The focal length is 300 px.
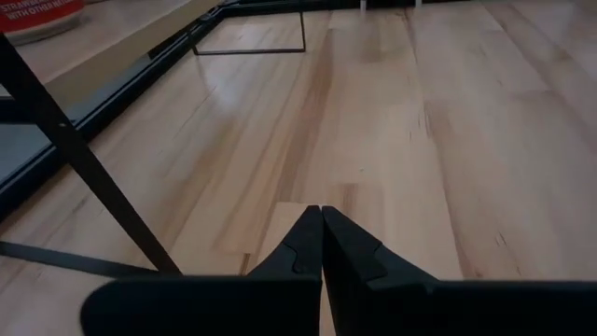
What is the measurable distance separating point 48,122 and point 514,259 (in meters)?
0.262

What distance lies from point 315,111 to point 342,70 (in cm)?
10.9

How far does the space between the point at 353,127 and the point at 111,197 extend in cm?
23.6

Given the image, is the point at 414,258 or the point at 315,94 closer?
the point at 414,258

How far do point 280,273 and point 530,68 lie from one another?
0.444 metres

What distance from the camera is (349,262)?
0.226 feet

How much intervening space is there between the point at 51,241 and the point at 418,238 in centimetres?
29.5

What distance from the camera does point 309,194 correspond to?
257mm

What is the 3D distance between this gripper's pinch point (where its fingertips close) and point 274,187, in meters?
0.162

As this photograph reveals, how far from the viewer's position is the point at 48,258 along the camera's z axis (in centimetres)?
23.7

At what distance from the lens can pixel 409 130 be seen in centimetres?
30.5

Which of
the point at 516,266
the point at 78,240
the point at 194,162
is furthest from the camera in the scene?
the point at 194,162

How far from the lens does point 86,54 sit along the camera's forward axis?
0.135 m

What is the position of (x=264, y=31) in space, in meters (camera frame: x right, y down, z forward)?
(-0.069, -0.270, 0.581)

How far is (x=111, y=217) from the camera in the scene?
0.861 feet

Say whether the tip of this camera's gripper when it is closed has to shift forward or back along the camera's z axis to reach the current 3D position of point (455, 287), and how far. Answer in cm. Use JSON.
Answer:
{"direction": "back", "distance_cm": 7.4}

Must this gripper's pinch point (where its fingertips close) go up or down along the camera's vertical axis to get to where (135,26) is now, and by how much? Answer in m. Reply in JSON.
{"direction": "up", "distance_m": 0.097}

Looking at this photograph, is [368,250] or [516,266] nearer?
[368,250]

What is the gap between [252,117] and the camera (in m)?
0.358

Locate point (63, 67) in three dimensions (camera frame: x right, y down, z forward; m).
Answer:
(-0.100, -0.044, 0.126)

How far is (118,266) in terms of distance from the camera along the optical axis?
0.225 m

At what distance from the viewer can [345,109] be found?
13.64 inches

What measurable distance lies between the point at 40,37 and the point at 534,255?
318 mm

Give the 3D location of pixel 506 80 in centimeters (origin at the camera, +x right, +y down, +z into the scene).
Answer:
(24.3, -10.7, 35.3)

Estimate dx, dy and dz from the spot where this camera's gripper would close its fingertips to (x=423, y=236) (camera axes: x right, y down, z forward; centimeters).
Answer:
(7.8, 2.8, 10.5)

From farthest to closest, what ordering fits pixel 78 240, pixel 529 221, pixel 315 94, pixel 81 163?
pixel 315 94
pixel 78 240
pixel 529 221
pixel 81 163

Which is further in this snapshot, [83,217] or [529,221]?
[83,217]
